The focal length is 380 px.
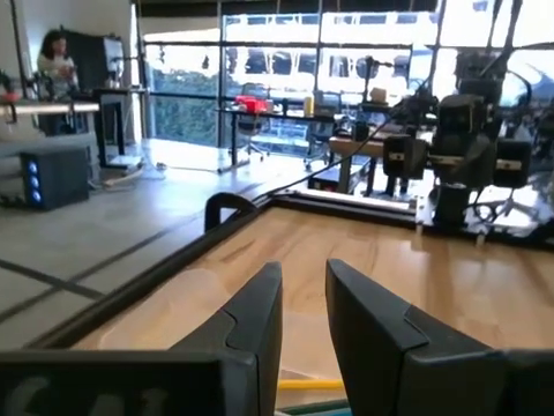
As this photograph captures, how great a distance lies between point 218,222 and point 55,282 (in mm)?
1790

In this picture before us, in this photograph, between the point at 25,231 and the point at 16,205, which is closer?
the point at 25,231

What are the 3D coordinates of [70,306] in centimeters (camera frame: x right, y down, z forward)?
(-104.3, 50.0, 184.7)

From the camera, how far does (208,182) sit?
445.9cm

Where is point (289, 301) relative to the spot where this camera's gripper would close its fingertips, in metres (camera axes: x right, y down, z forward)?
(0.008, 0.096, 0.356)

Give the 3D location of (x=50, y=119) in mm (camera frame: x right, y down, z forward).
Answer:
(-2181, -849, 3518)

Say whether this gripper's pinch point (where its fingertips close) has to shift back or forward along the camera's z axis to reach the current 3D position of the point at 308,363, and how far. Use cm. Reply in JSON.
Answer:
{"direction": "forward", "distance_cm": 25.2}

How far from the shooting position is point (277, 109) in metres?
4.86

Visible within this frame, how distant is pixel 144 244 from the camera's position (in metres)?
2.63

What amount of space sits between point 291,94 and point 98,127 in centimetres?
234.7

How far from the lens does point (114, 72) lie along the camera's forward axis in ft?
14.45

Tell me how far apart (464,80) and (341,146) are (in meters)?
1.63

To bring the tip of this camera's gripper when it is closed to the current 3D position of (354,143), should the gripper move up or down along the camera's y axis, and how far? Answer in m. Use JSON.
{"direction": "up", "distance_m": 0.382}

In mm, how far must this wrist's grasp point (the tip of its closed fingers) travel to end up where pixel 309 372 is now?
276

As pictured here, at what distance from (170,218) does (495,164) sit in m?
2.94

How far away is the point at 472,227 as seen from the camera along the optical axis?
715 mm

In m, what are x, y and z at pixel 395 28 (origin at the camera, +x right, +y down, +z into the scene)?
(1.358, -2.063, 4.329)

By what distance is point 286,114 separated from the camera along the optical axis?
4.77 m

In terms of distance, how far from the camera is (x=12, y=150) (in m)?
3.00

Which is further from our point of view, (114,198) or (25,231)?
(114,198)

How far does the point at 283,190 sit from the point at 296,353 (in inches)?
22.43

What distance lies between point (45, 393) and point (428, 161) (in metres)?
0.57

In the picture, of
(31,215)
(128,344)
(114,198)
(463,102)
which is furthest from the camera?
(114,198)

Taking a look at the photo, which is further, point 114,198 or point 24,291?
point 114,198

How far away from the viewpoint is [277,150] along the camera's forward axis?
16.378ft

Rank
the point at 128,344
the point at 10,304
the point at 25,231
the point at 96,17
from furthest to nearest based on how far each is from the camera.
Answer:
the point at 96,17
the point at 25,231
the point at 10,304
the point at 128,344

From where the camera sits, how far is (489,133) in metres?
0.53
